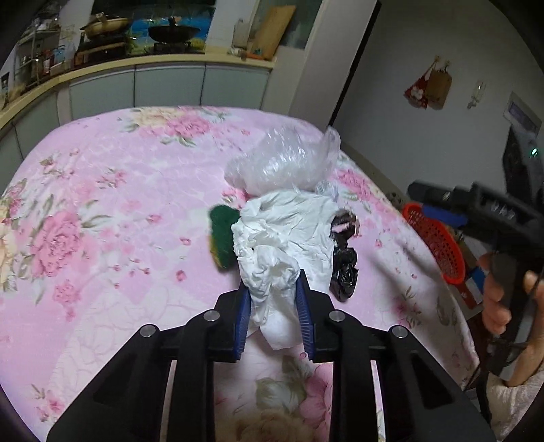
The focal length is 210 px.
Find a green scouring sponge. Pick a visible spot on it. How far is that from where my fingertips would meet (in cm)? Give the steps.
Where the fingertips would meet: at (270, 280), depth ~ 13.1 cm
Green scouring sponge: at (221, 235), depth ~ 15.3 cm
Forward = object depth - fingertip depth = 15.3 - 13.1 = 2.2 cm
Right of the fingertips ~ -3.7 cm
Down from the fingertips ~ -2.8 cm
Straight-line distance = sqrt(forward**2 + right**2 + down**2) = sqrt(2.2**2 + (-3.7)**2 + (-2.8)**2) = 5.1 cm
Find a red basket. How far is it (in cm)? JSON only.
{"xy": [435, 241], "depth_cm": 39.7}
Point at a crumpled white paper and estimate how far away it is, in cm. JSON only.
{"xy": [282, 235], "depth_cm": 13.2}
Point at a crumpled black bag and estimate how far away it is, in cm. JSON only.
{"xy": [345, 272], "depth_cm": 17.0}
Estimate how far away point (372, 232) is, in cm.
24.9
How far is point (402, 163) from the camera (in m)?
1.726
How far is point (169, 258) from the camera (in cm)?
15.8
